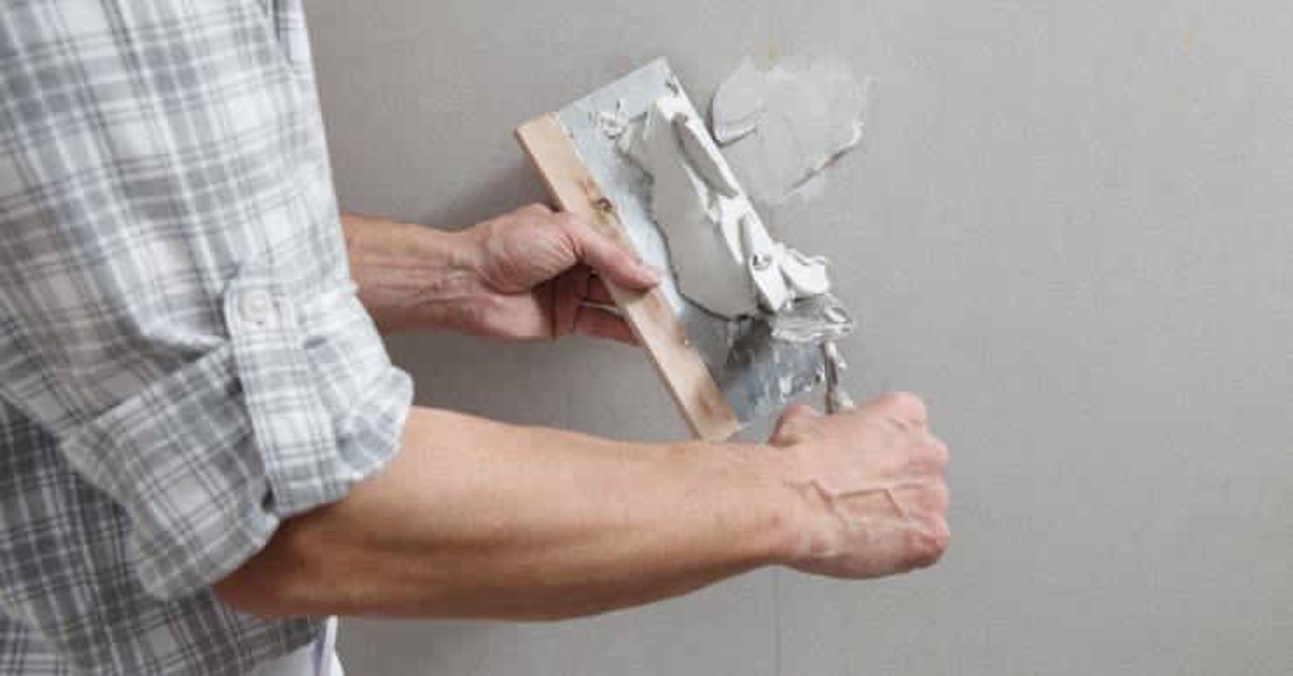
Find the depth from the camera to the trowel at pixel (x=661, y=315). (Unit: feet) 4.0 ft
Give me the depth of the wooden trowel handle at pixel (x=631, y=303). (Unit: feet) 4.0 ft
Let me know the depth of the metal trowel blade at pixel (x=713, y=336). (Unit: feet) 4.0 ft
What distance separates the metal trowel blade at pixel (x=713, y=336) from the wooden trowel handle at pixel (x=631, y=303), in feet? 0.2 ft
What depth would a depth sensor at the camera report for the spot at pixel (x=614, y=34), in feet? 4.1 ft
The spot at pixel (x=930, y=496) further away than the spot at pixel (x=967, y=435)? no
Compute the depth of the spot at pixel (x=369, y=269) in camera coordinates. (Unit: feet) 4.2 ft
